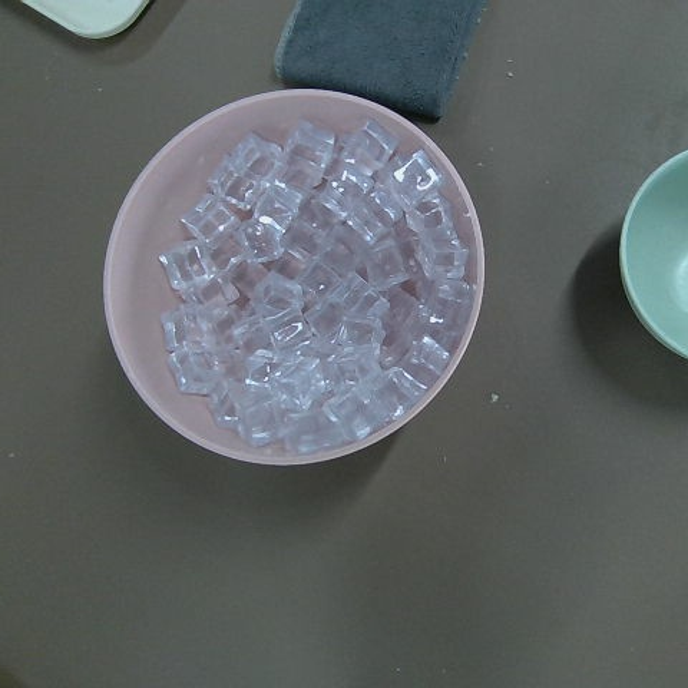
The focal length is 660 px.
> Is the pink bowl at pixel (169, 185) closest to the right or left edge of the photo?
Left.
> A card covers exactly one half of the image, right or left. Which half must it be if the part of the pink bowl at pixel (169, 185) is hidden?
Left.
